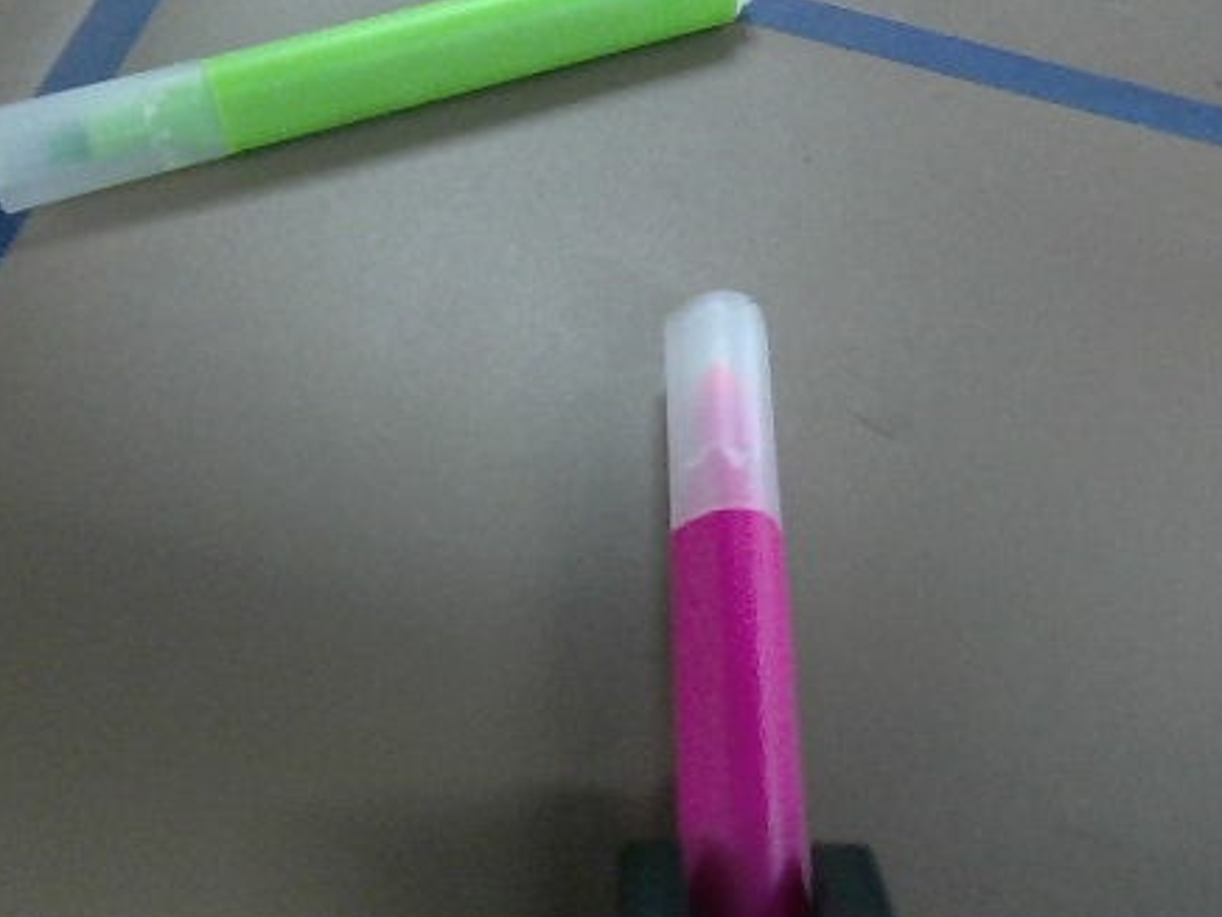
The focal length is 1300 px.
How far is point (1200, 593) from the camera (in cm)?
19.6
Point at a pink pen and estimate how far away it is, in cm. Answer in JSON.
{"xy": [730, 635], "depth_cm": 16.3}
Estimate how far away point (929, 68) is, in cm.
24.1
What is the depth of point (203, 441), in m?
0.190
